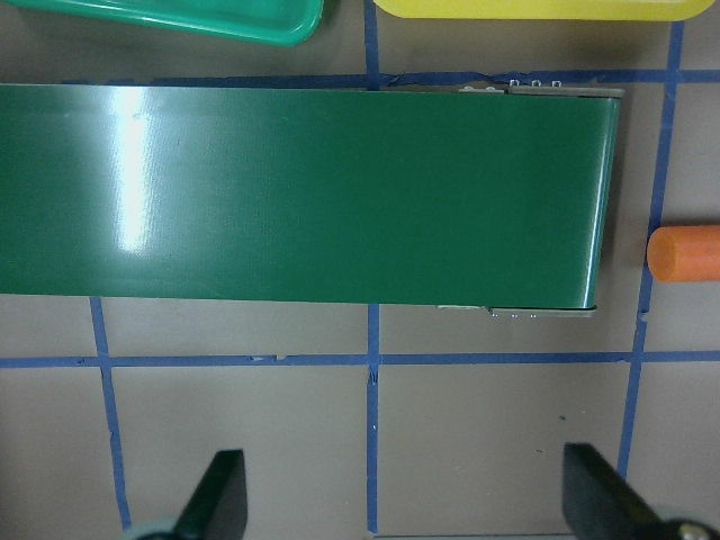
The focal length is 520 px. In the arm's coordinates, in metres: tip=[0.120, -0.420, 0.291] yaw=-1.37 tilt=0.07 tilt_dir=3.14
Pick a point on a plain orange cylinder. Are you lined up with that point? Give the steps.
Plain orange cylinder: pixel (683, 253)
Going straight down, the gripper lands at: (383, 292)
Gap right in the picture ~ 0.237 m
Gap up in the picture ~ 0.018 m
Picture right, in the arm's axes = (cos(yaw), sin(yaw)) = (cos(-1.37), sin(-1.37)) = (0.199, -0.980)
Picture up, in the arm's axes = (-sin(yaw), cos(yaw)) = (0.980, 0.199)
Move = gap right * picture right + gap up * picture up = 0.237 * (0.199, -0.980) + 0.018 * (0.980, 0.199) = (0.065, -0.229) m
Target = tip + move = (0.120, -0.420) + (0.065, -0.229) = (0.185, -0.649) m
Length of the move = sqrt(0.065**2 + (-0.229)**2) = 0.238 m
Lined up (within 0.02 m)? 0.238 >= 0.02, so no
